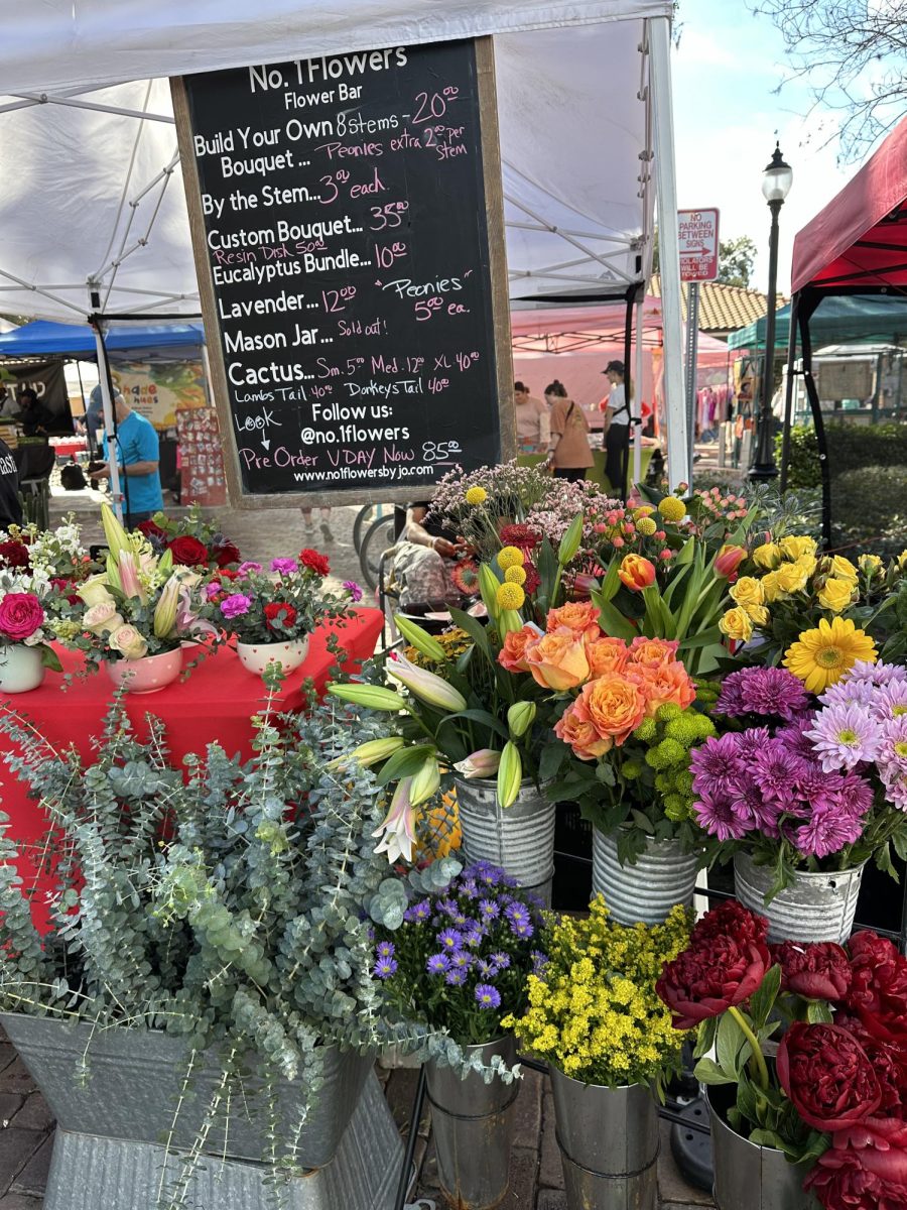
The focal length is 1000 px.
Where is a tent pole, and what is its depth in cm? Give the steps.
Position in the image: (667, 260)
Edges: (657, 17), (678, 485)
Span in the image = sqrt((678 - 657)**2 + (485 - 17)**2) = 468 px
Real span ~ 112.9 cm
Distance from the camera = focal length * real span / span in the image = 1000 * 112.9 / 468 = 241.2 cm
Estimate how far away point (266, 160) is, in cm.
274.0
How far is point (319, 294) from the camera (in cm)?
282.0
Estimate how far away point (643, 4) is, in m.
2.244
